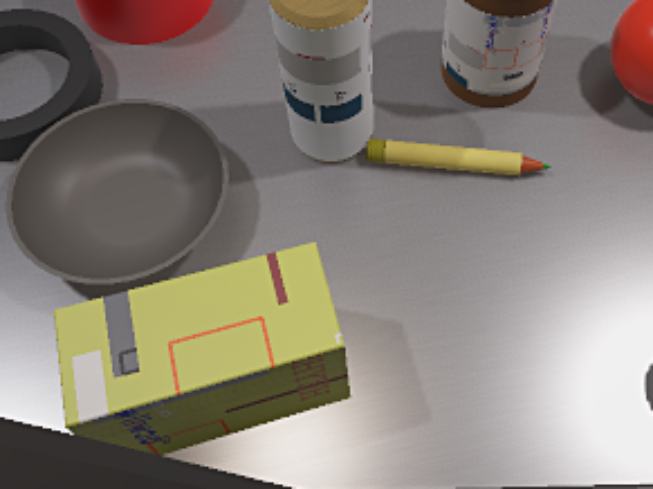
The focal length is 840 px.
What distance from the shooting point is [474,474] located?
44.7 centimetres

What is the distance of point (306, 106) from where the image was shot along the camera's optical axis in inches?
19.11

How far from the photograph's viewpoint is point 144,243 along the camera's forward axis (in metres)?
0.516

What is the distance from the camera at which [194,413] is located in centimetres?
42.0

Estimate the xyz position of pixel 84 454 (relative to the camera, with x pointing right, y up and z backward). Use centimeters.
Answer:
(-8.9, -7.8, -34.1)

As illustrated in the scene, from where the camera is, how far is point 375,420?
18.23 inches

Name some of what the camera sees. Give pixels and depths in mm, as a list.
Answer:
- can (324, 52): 438 mm
- bowl (117, 191): 533 mm

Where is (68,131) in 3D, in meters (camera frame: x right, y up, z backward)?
(-0.154, 0.070, -0.530)

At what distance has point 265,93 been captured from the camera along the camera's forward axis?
565 mm

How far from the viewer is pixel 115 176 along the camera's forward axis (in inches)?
21.18

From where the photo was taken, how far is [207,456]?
1.515 ft

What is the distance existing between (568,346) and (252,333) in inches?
7.33
